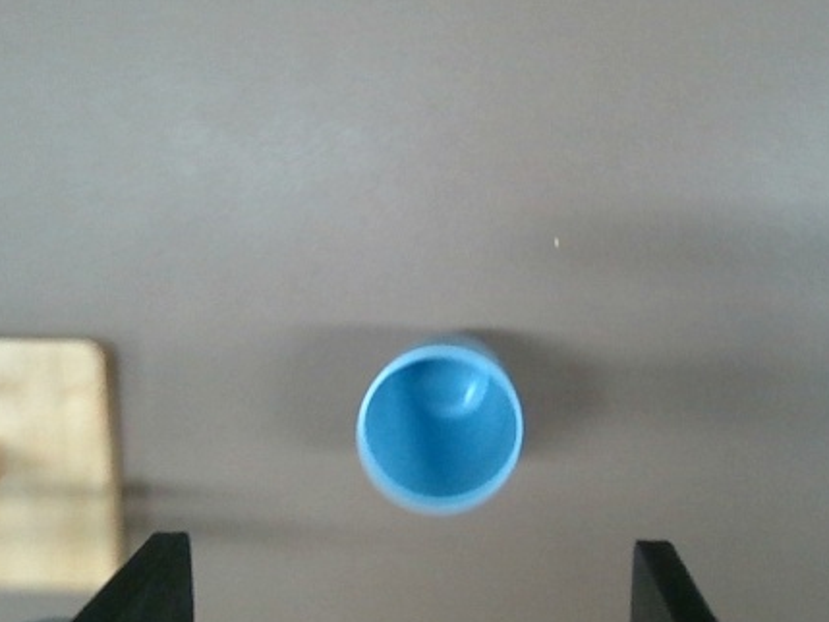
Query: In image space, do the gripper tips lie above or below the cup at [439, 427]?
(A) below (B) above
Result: (A)
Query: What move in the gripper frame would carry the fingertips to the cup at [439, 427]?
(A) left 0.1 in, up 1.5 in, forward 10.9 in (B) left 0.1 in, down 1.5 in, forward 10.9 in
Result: (B)
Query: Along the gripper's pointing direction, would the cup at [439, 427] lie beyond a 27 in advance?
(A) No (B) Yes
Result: (A)
